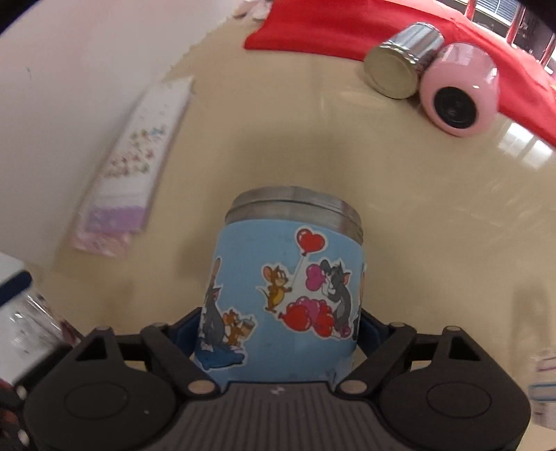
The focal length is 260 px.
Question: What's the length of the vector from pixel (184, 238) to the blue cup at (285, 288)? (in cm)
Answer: 14.4 cm

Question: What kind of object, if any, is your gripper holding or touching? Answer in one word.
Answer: Container

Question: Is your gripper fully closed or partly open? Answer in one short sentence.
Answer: The gripper is partly open.

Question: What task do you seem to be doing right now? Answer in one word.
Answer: Grasping

